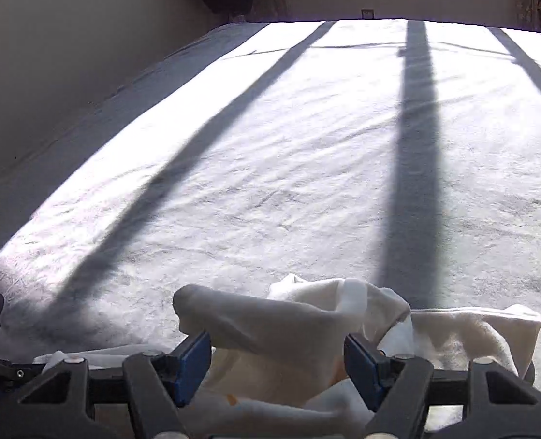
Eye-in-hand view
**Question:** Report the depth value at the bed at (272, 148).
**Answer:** 526 mm

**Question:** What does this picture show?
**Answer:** A black gripper is in front of a bunched-up pale cloth on a wide, pale, sheet-like surface crossed by bands of sunlight and shadow.

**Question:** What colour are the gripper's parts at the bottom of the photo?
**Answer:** Black

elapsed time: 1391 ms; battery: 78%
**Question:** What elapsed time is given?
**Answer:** 1391 ms

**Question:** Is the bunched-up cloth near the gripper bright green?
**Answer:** No, it isn't bright green.

